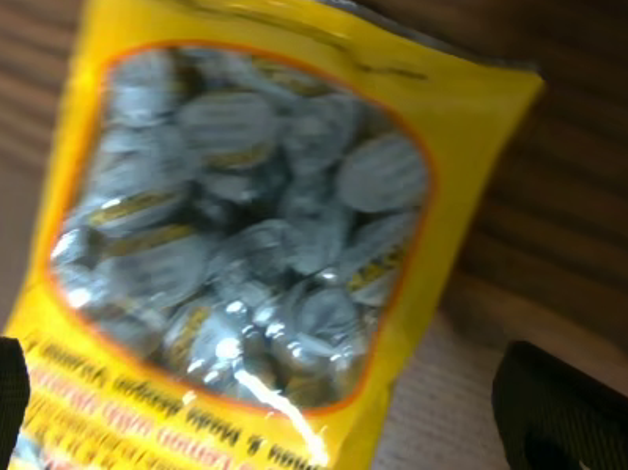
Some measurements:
**Question:** sideways and vertical correction to aim the gripper at the yellow packet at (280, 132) (m)? Round it.
**Answer:** Right by 0.01 meters, up by 0.03 meters.

**Question:** Forward distance along the tool axis, fingertips to the yellow packet (m)? Round it.
**Answer:** 0.04 meters.

